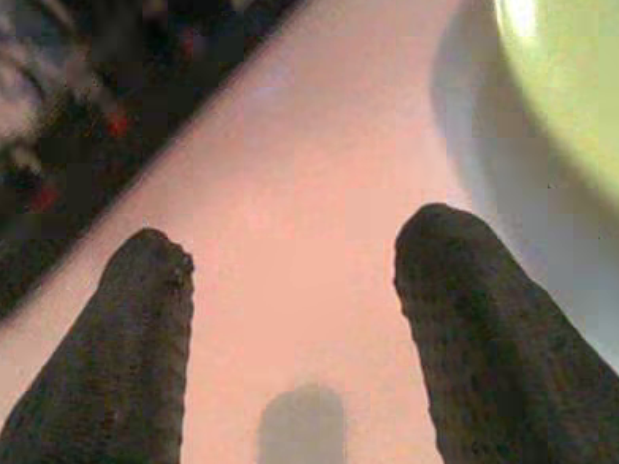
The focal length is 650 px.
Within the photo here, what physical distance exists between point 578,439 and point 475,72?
0.15 metres

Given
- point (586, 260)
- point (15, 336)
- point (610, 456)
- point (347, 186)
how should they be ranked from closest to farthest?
point (610, 456), point (586, 260), point (347, 186), point (15, 336)

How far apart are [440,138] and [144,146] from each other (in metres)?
0.15

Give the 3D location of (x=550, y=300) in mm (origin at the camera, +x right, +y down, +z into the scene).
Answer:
(28, 8, 77)

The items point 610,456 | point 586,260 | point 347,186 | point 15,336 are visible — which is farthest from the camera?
point 15,336

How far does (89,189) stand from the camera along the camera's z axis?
28.4 centimetres

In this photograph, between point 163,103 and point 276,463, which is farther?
point 163,103

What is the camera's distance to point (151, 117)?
0.29 metres

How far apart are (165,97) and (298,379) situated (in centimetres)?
16.7

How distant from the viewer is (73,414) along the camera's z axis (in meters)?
0.06

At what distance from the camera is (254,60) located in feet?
0.93

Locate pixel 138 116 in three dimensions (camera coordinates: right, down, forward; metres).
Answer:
(-0.078, -0.052, 0.286)

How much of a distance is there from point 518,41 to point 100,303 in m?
0.14

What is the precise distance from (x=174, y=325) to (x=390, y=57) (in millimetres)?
163

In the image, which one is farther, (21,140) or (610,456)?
(21,140)

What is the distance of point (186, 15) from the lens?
0.30 m

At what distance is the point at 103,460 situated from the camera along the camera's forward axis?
59 mm

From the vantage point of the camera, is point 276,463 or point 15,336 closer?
point 276,463

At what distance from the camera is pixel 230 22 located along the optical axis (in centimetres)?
28.8

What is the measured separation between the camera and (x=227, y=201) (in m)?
0.24

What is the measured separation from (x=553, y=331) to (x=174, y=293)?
4.7 centimetres

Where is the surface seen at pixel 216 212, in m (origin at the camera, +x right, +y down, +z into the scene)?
(-0.035, -0.007, 0.238)

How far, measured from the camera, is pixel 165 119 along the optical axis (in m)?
0.29
